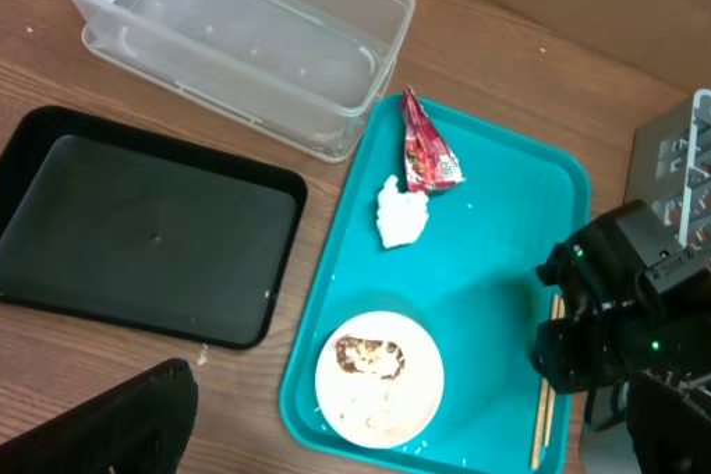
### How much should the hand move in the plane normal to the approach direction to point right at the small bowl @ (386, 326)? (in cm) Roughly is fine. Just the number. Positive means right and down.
(-3, 23)

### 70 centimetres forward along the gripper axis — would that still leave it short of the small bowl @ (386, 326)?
no

